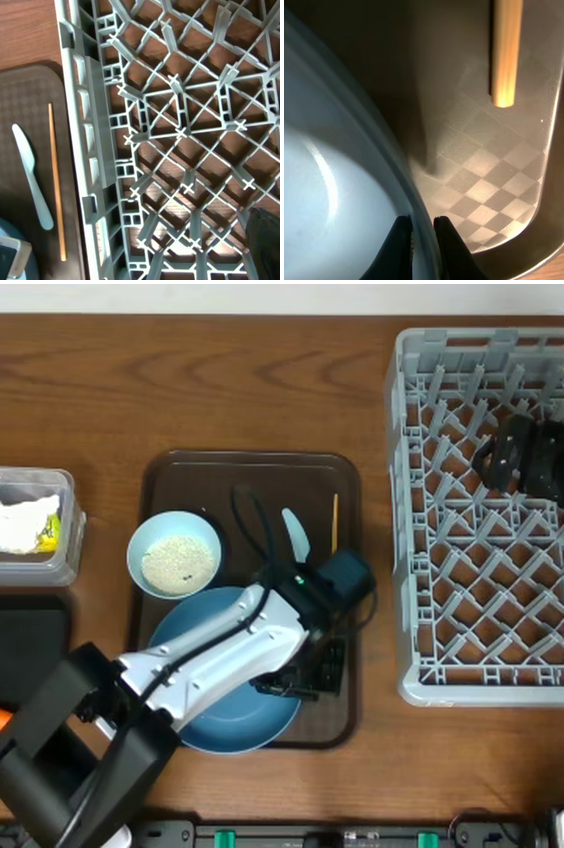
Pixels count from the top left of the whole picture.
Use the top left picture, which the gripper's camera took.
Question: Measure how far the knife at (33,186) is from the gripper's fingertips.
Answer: 32.4 centimetres

